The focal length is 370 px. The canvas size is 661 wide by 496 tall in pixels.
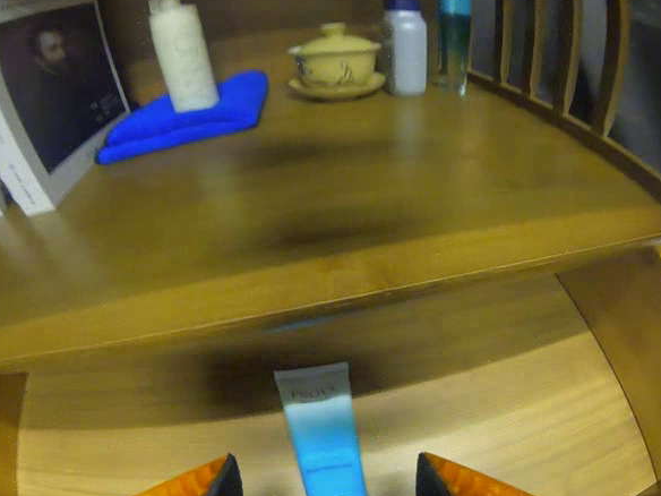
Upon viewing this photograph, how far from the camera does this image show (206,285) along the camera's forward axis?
0.145 m

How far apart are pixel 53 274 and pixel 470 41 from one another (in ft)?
1.359

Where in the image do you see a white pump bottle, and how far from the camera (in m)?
[180, 42], 0.244 m

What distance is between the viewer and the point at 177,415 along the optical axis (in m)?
0.209

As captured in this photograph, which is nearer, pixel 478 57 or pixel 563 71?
pixel 563 71

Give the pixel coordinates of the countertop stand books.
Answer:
[27, 87]

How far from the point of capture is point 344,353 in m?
0.238

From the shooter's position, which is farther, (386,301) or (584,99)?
(584,99)

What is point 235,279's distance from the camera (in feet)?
0.480

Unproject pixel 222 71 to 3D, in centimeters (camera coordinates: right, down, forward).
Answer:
(-11.8, -23.5, 36.5)

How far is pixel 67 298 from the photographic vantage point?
147mm

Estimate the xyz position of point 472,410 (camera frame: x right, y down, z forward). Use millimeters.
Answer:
(91, 114, 200)

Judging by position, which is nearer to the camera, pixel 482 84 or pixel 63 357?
pixel 63 357

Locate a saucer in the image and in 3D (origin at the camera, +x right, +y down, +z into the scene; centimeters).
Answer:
(336,94), at (0.6, -15.2, 29.3)

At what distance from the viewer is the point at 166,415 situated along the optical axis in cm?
20.9

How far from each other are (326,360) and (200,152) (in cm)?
19.0

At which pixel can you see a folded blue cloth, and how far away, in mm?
(191,119), 262 mm

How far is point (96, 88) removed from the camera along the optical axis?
26.2 centimetres

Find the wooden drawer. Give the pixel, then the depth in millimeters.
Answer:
[542,382], 208 millimeters

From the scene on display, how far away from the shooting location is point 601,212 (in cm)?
17.0

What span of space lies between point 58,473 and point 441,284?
0.301 metres

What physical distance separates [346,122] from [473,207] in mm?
140
